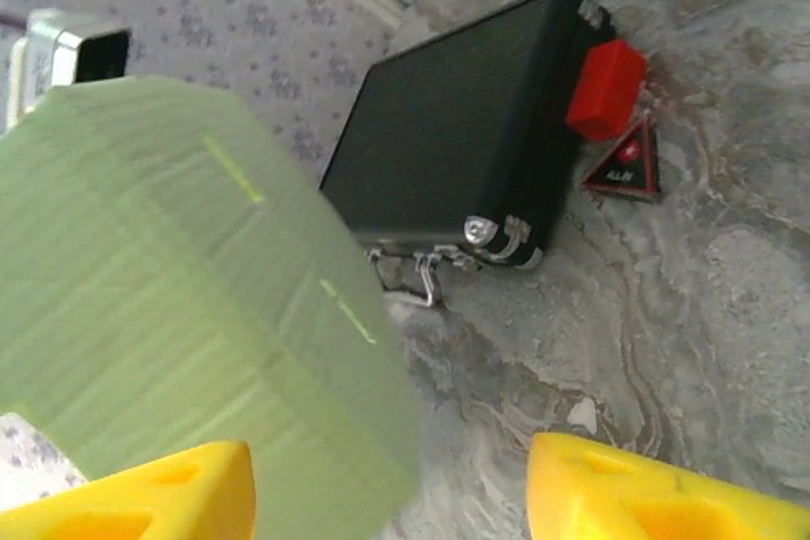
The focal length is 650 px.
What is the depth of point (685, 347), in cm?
33.0
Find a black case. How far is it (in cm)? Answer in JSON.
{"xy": [457, 152], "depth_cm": 46.9}
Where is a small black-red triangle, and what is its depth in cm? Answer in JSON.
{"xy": [625, 172], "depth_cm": 40.7}
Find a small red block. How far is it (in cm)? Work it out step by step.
Position in the image: (615, 70)
Opposite edges: (591, 138), (624, 42)
Span in the image = √((624 − 591)² + (138 − 42)²) = 102 px
Physical span ≈ 6.8 cm
Depth = focal length × physical span ÷ span in the image = 650 × 6.8 ÷ 102 = 43.3 cm
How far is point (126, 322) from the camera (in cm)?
11.0
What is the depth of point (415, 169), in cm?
51.3
